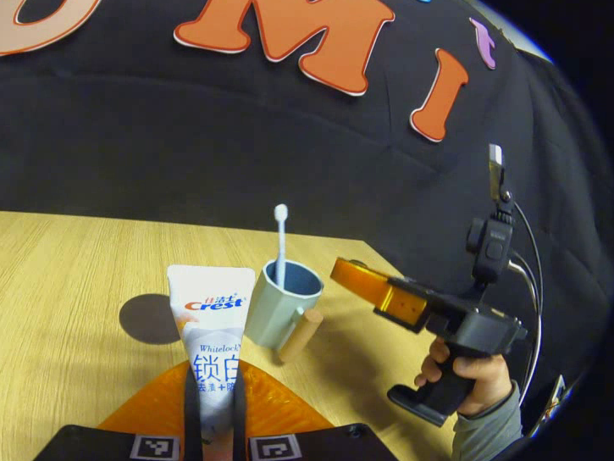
* **the spot at pixel (65, 146) depth (from camera):** 40 cm.
* **the spot at pixel (382, 105) distance to camera:** 67 cm.
* **the spot at pixel (47, 175) depth estimate:** 40 cm.
* **camera range to the spot at pixel (87, 223):** 50 cm.
* **3D dist the spot at pixel (65, 146) to the spot at pixel (295, 48):** 58 cm.
* **camera range to the spot at pixel (117, 182):** 51 cm.
